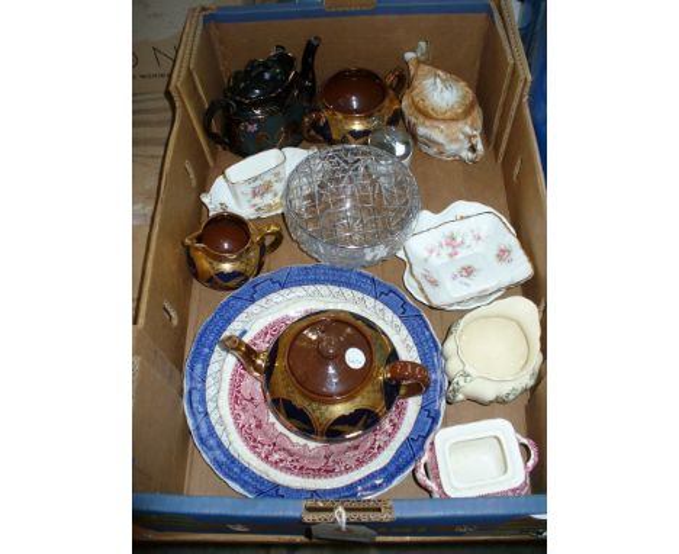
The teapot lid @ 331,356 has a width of 87 mm.
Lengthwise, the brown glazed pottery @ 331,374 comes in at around 212 mm.
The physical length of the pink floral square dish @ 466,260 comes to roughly 140 mm.
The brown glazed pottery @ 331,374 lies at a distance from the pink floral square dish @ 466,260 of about 271 mm.
